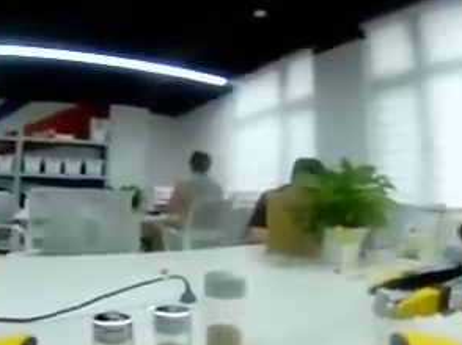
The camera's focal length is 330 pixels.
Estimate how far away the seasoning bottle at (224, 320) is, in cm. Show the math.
True size ≈ 5.0 cm
Edge pixels: (205, 319), (243, 321)
Size in the image = √((243 - 205)² + (321 - 319)²) = 38 px
Distance = focal length · true size / size in the image = 330 · 5.0 / 38 = 43.4 cm
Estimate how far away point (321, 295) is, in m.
0.730
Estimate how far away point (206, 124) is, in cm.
524.8
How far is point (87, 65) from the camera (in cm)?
439.4
